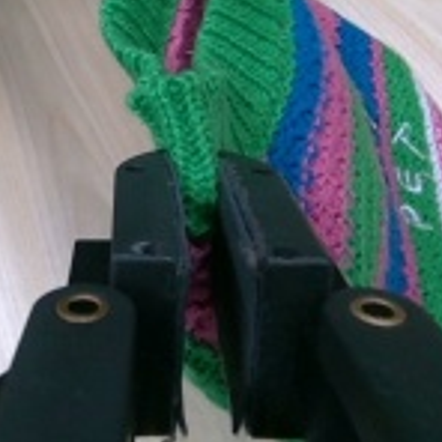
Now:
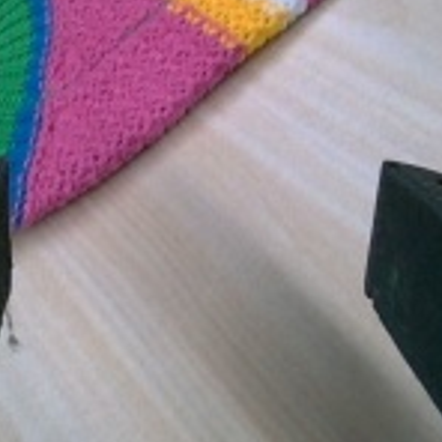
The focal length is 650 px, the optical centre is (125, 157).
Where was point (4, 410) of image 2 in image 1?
out of view
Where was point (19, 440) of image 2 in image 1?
out of view
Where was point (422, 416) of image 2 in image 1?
out of view
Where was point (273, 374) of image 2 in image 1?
out of view
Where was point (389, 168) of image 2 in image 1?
on the gripper
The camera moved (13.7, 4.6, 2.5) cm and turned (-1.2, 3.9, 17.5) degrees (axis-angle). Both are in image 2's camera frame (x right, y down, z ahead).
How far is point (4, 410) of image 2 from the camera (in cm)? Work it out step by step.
In image 1: out of view, so can't triangulate
Estimated depth ≈ 14.7 cm
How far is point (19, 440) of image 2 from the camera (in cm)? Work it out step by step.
In image 1: out of view, so can't triangulate
Estimated depth ≈ 14.3 cm
